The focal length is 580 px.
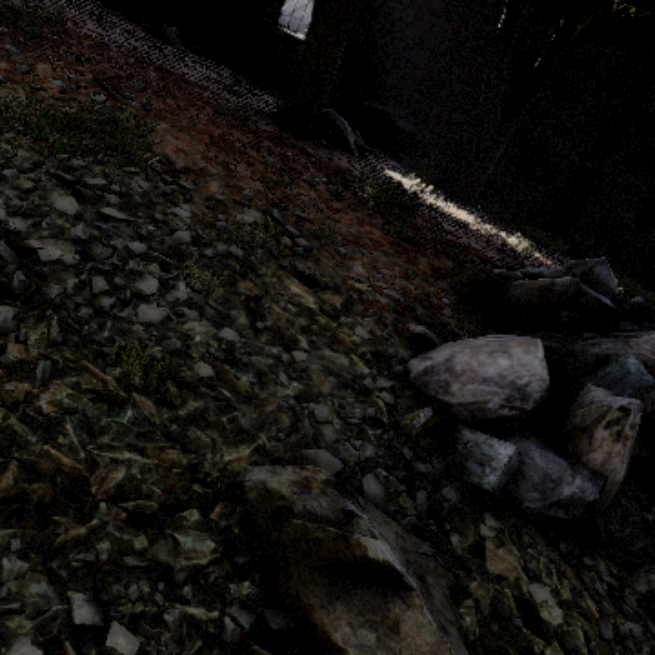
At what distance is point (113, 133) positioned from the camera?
4972 millimetres

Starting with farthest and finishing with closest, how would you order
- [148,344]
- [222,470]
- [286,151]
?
[286,151] → [148,344] → [222,470]

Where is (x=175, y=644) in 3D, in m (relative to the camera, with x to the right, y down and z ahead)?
(-0.58, 1.22, 2.10)

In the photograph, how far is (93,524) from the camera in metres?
2.30

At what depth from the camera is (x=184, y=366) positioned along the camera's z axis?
131 inches

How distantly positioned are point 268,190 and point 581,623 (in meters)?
4.21

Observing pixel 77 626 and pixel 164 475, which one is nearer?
pixel 77 626

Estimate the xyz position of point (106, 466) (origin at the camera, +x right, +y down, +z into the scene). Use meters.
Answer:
(-1.03, 0.65, 2.55)

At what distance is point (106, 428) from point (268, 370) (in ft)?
3.91

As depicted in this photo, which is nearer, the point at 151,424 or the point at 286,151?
the point at 151,424

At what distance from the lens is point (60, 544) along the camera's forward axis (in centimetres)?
217

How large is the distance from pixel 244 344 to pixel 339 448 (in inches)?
36.1

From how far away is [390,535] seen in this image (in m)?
2.96

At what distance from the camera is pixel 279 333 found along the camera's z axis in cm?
401

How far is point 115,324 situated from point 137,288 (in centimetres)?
40

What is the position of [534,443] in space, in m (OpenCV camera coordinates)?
(1.30, 0.76, 4.01)

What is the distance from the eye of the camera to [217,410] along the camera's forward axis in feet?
10.4

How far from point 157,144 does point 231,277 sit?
1.98 m

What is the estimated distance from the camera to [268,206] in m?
5.42

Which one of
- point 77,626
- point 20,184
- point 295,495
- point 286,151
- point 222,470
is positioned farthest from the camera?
point 286,151

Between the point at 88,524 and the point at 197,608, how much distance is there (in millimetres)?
573

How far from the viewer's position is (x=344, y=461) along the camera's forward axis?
3334mm

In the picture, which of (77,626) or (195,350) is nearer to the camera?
(77,626)
